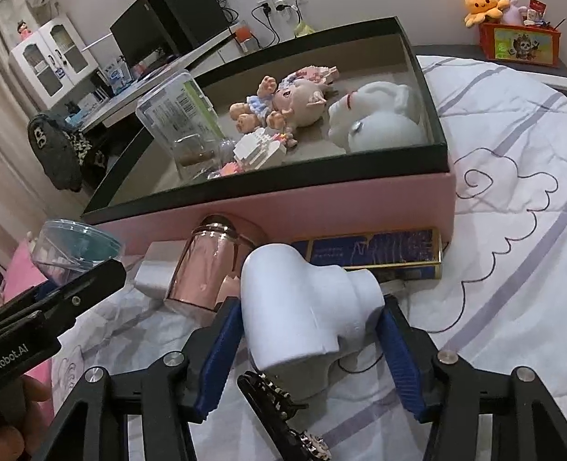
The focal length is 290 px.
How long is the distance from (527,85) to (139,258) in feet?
1.233

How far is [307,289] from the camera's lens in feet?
0.318

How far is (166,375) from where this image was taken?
68 millimetres

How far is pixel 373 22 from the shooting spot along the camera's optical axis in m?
0.224

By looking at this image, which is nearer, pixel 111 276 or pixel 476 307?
pixel 476 307

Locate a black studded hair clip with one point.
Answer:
[295, 429]

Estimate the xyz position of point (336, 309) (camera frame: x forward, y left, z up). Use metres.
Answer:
(0.094, -0.018, -0.027)

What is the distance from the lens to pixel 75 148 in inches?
54.92

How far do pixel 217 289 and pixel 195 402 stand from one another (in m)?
0.068

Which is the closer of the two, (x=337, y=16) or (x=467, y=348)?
(x=467, y=348)

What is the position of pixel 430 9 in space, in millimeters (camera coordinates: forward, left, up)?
(802, -582, 924)

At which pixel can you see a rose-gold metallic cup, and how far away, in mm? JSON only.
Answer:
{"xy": [207, 271], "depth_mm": 134}

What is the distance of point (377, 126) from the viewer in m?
0.120

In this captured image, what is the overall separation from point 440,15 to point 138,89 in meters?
1.377

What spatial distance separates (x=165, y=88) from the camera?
20.6cm

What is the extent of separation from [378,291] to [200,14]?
1.427 metres

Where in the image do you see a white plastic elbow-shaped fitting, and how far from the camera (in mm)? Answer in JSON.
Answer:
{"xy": [305, 308], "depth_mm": 91}

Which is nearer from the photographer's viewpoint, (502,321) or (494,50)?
(502,321)

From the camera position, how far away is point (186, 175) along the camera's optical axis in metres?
0.231

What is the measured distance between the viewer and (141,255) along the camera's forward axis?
0.226 metres
